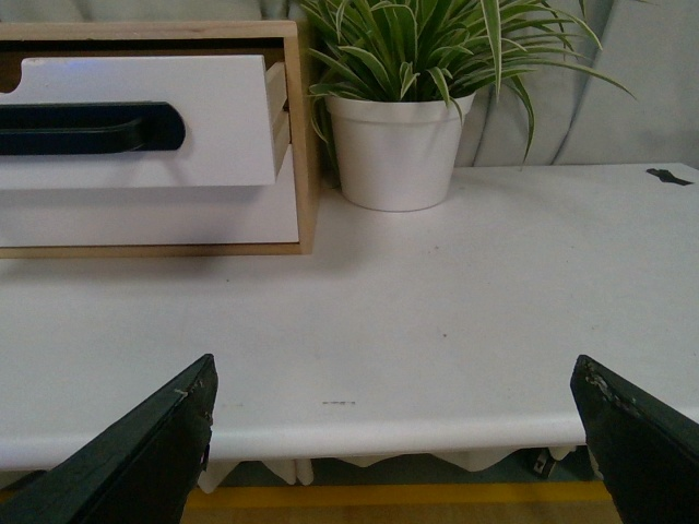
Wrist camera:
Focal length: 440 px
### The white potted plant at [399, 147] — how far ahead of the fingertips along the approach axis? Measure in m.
0.408 m.

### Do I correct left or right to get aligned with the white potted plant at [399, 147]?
Right.

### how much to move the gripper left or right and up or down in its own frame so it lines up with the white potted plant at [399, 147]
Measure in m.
Right 0.045 m / down 0.057 m.

